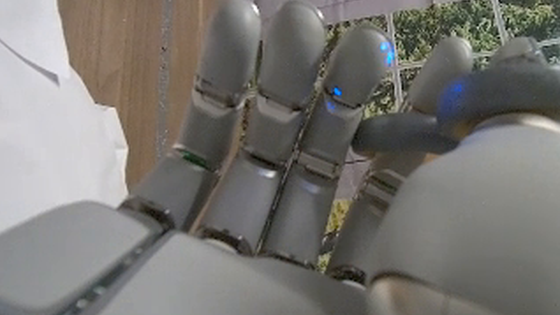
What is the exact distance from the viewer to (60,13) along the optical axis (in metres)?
0.34

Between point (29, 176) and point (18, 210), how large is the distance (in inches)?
0.72

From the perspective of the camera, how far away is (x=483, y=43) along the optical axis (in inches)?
25.87

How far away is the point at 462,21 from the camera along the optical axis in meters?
0.69

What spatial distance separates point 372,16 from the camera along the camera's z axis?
0.75 metres

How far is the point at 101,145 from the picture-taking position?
32.5cm

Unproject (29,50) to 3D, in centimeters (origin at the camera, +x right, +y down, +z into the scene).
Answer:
(-15.2, -6.2, 27.5)

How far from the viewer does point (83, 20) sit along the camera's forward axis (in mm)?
370

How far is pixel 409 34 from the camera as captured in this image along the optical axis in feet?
2.32

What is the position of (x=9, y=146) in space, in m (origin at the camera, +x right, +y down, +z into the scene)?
(-0.141, -0.005, 0.237)

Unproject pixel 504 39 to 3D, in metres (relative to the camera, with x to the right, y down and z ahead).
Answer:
(0.403, -0.196, 0.648)

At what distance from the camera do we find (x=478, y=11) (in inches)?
26.86

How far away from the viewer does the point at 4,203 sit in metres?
0.23
